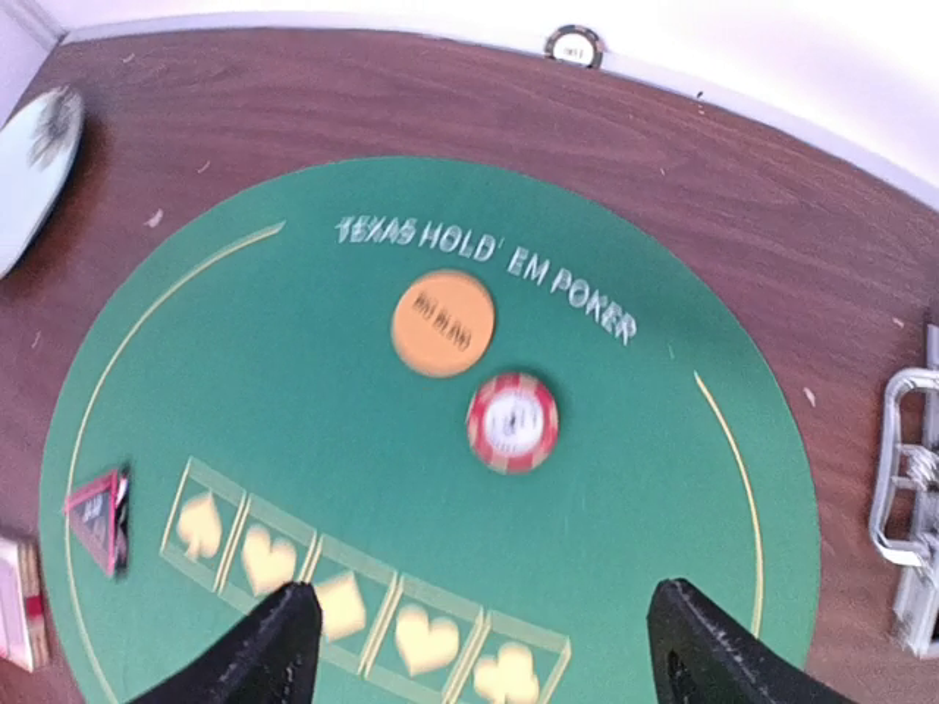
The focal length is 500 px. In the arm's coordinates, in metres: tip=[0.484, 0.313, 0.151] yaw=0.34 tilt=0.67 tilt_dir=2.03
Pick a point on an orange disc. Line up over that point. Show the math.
Orange disc: at (445, 316)
Going straight down, the gripper lands at: (511, 536)
Gap right in the image ≈ -0.028 m
Gap up in the image ≈ 0.106 m
Image right, in the arm's axes = (cos(yaw), sin(yaw)) = (cos(0.34), sin(0.34)) = (0.943, 0.333)
Image up, in the arm's axes = (-sin(yaw), cos(yaw)) = (-0.333, 0.943)
Move = gap right × image right + gap up × image up = -0.028 × (0.943, 0.333) + 0.106 × (-0.333, 0.943) = (-0.062, 0.091) m
Goal = tip + move = (0.484, 0.313) + (-0.062, 0.091) = (0.422, 0.404) m
Length of the move = √((-0.062)² + 0.091²) = 0.110 m
Lined up before the move (within 0.02 m)? 0.110 ≥ 0.02, so no
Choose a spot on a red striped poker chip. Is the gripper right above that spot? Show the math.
Red striped poker chip: at (514, 411)
Going straight down, the gripper lands at: (511, 536)
Gap right in the image ≈ 0.003 m
Gap up in the image ≈ 0.057 m
Image right, in the arm's axes = (cos(yaw), sin(yaw)) = (cos(0.34), sin(0.34)) = (0.943, 0.333)
Image up, in the arm's axes = (-sin(yaw), cos(yaw)) = (-0.333, 0.943)
Move = gap right × image right + gap up × image up = 0.003 × (0.943, 0.333) + 0.057 × (-0.333, 0.943) = (-0.016, 0.055) m
Goal = tip + move = (0.484, 0.313) + (-0.016, 0.055) = (0.468, 0.368) m
Length of the move = √((-0.016)² + 0.055²) = 0.057 m
Lined up (within 0.02 m)? 0.057 ≥ 0.02, so no
